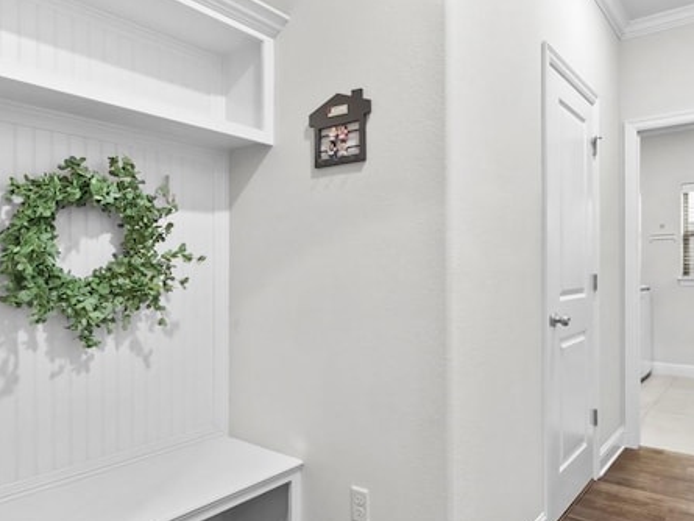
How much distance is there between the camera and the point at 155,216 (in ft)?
6.31

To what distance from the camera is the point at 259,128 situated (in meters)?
2.07

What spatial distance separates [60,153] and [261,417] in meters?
1.16

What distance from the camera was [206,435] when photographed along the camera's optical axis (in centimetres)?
218

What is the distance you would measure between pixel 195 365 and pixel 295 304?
518mm

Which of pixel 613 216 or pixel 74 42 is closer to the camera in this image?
pixel 74 42

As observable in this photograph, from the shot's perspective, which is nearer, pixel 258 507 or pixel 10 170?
pixel 10 170

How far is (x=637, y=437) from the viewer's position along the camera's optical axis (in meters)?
3.21

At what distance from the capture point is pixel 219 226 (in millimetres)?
2217

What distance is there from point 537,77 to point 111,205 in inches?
66.0

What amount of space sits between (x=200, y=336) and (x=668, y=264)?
16.9 ft

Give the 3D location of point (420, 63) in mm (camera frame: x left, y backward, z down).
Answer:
(-226, -1630, -600)

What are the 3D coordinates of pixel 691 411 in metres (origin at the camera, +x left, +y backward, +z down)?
(-2.71, -3.97, 1.18)

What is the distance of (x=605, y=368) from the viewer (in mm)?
2914

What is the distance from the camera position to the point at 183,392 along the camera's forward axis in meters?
2.11

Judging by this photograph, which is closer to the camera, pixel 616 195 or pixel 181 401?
pixel 181 401

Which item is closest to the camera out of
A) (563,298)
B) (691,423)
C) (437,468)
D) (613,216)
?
(437,468)

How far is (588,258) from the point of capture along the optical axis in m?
2.67

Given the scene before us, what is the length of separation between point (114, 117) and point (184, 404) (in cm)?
108

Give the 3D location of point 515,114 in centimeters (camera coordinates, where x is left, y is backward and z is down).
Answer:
(-63, -195, -54)

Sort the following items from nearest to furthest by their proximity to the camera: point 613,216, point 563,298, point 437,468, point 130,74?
point 437,468, point 130,74, point 563,298, point 613,216

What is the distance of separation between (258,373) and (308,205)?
70 centimetres

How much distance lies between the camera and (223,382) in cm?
224
